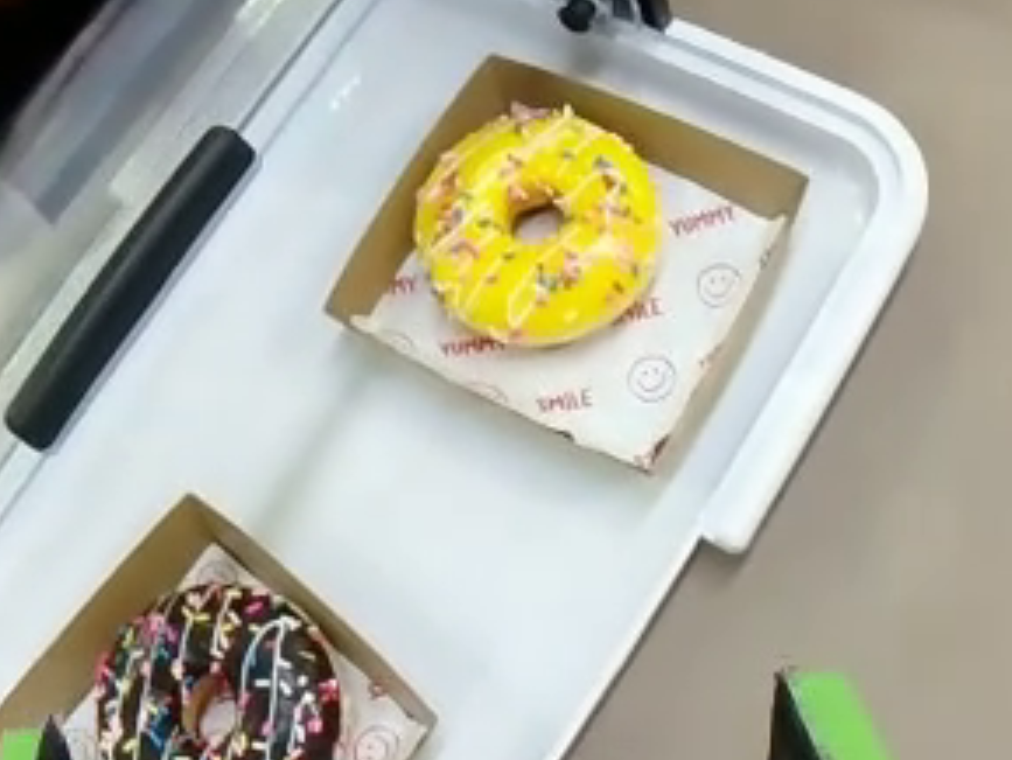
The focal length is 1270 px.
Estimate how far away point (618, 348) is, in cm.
47.0
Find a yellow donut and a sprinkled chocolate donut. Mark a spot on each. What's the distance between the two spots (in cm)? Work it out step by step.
Yellow donut: pixel (516, 288), depth ≈ 45.6 cm
Sprinkled chocolate donut: pixel (211, 639), depth ≈ 42.7 cm
Gap across the image ≈ 16.2 cm
Depth gap = 45.6 - 42.7 = 2.9 cm
Total distance = sqrt(gap across the image^2 + depth gap^2) = sqrt(16.2^2 + 2.9^2) = 16.5 cm
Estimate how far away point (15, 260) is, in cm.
34.2
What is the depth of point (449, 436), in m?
0.476
